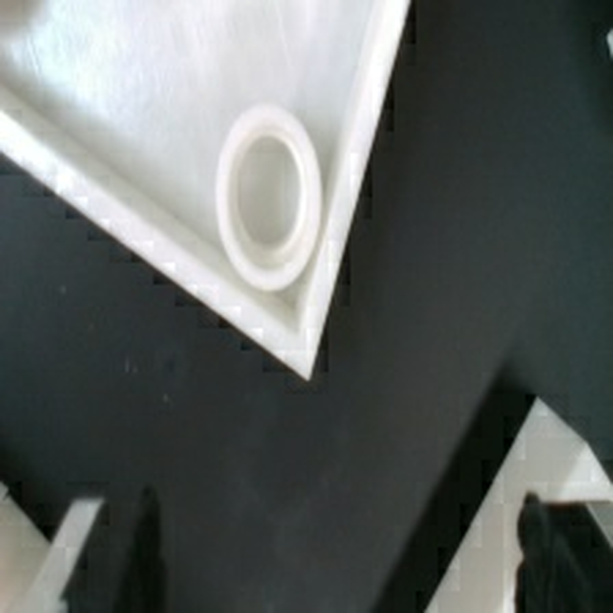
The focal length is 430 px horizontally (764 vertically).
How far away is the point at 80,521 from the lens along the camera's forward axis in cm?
7.5

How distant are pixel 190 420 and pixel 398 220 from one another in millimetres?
92

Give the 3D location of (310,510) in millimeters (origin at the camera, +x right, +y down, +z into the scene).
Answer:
(0, 48, 177)

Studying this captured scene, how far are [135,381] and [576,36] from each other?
0.184 m

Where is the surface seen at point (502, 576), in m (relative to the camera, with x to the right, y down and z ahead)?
(0.072, 0.058, 0.163)

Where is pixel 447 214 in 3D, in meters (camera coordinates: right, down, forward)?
(0.053, -0.019, 0.169)

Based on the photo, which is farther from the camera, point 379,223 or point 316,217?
point 379,223

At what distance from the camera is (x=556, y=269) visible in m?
0.176

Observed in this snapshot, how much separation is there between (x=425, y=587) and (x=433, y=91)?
115mm

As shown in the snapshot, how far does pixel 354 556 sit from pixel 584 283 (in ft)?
0.373

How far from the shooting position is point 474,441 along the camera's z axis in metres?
0.180

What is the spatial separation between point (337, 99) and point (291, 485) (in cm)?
8.7

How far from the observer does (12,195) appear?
15.4 cm

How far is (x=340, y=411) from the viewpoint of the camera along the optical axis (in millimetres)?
174

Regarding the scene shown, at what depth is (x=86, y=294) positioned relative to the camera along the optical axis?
160 mm

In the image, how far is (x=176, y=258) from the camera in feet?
0.430

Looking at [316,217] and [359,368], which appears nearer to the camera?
[316,217]

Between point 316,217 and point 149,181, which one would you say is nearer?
point 316,217

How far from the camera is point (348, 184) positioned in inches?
5.23

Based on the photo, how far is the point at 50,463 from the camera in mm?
165
